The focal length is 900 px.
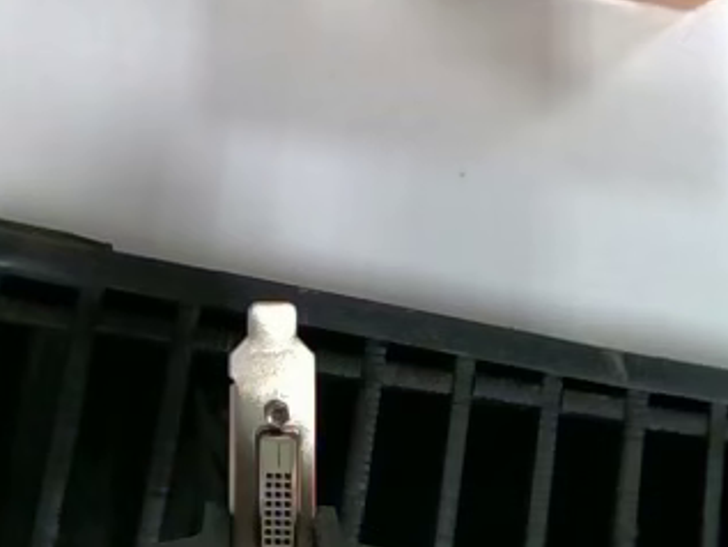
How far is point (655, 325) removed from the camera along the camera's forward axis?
565 millimetres

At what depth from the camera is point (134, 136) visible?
478 mm

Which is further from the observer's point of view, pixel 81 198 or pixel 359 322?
pixel 81 198

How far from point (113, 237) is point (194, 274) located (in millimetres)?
157

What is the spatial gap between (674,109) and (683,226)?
7.2cm

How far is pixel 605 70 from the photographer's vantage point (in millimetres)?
570

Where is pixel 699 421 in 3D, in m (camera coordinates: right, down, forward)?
(0.143, 0.063, 0.422)

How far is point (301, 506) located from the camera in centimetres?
14.9

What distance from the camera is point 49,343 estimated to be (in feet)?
1.129

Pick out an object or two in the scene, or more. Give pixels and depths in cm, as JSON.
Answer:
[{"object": "white table", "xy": [446, 150], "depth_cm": 53.4}, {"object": "graphics card", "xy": [274, 504], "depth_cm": 14.8}]

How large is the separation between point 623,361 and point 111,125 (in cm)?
28.1

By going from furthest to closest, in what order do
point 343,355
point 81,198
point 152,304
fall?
point 81,198 > point 343,355 > point 152,304

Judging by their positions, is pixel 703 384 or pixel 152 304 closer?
pixel 152 304

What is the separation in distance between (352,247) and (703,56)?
10.28 inches

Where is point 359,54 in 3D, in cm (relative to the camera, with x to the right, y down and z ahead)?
(-0.3, -12.8, 52.2)

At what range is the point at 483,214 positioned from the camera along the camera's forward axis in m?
0.538

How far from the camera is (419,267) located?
0.523 metres

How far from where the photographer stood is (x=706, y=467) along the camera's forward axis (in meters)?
0.421
